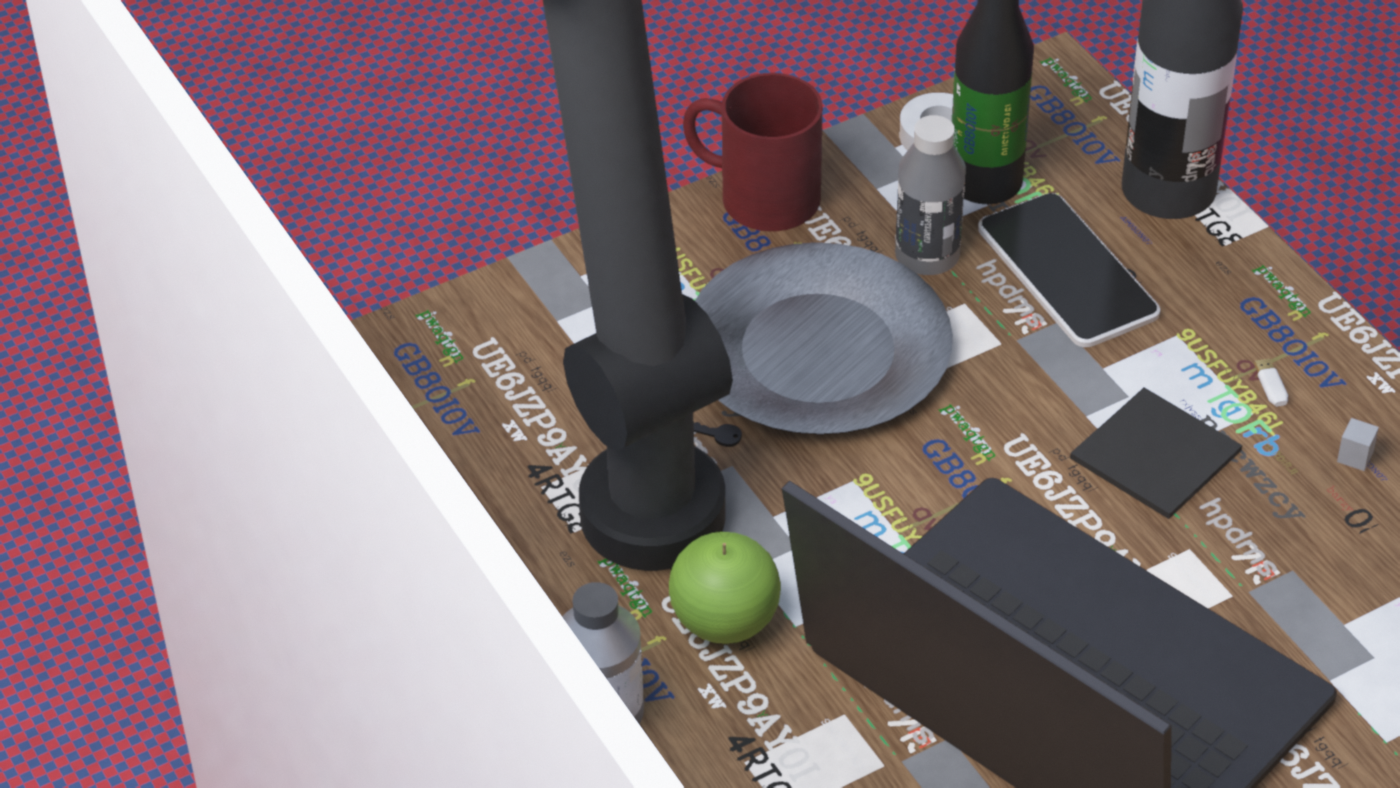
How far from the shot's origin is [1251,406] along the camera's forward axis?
233.3 centimetres

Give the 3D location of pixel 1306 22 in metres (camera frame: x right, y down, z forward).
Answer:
(0.775, -0.475, 3.998)

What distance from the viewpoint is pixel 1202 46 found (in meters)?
2.346

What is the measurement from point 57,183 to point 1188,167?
1.811m

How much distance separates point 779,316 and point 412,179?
148.9cm

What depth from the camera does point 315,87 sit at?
3.936 metres

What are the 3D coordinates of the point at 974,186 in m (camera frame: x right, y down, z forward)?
(0.217, -0.164, 2.477)

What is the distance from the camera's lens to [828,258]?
2.428 meters

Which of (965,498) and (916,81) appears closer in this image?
(965,498)

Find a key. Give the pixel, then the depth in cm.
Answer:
(721, 433), 231.6 cm

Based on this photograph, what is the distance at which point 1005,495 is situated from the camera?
7.410ft

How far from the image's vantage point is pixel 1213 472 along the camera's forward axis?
2279 mm

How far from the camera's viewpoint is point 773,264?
2.424 m

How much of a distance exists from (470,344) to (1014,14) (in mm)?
484

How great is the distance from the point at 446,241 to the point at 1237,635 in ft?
5.732

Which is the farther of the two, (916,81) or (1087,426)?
(916,81)

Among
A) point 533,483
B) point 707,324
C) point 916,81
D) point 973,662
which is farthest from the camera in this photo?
point 916,81

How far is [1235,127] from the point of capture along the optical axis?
12.670 ft

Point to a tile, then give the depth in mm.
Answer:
[1156,452], 2293 mm
